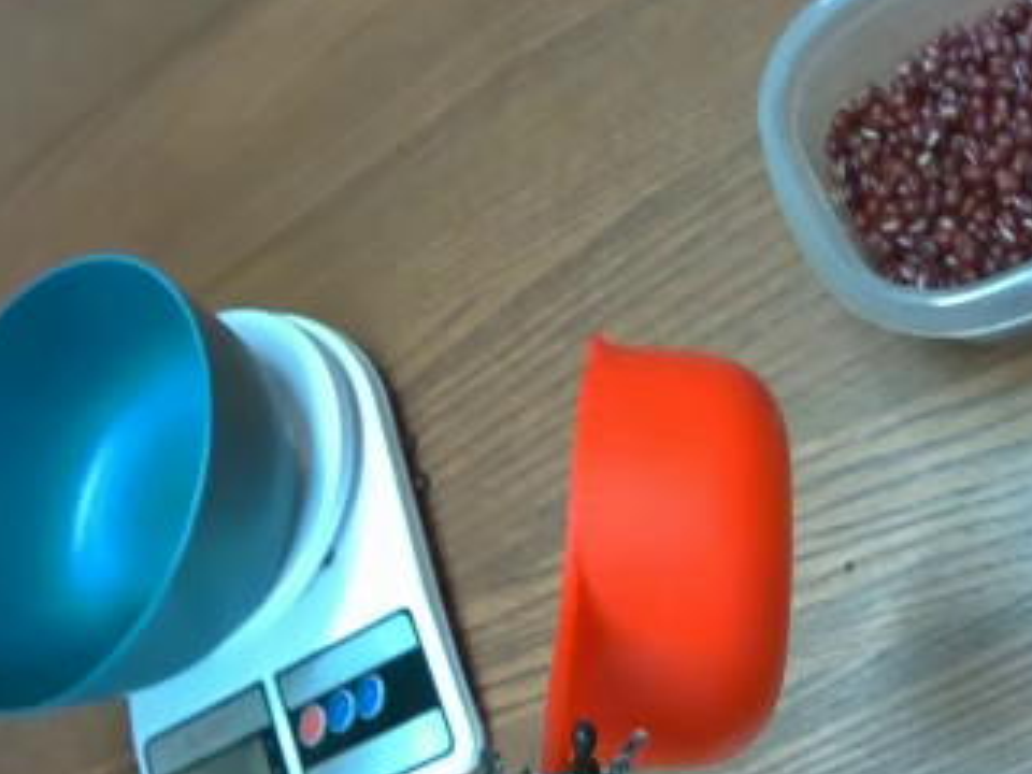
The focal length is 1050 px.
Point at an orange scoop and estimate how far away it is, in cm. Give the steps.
Pixel: (672, 649)
Edge pixels: (566, 555), (787, 578)
Apparent size = sqrt((787 - 566)**2 + (578 - 555)**2) = 222 px
True size ~ 2.9 cm
Depth = focal length * true size / apparent size = 1050 * 2.9 / 222 = 13.7 cm
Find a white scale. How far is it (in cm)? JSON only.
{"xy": [320, 724], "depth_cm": 39.0}
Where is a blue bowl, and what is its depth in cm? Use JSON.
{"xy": [98, 514], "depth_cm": 44.1}
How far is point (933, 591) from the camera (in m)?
0.318
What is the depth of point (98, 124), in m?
0.599
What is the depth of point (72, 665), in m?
0.400
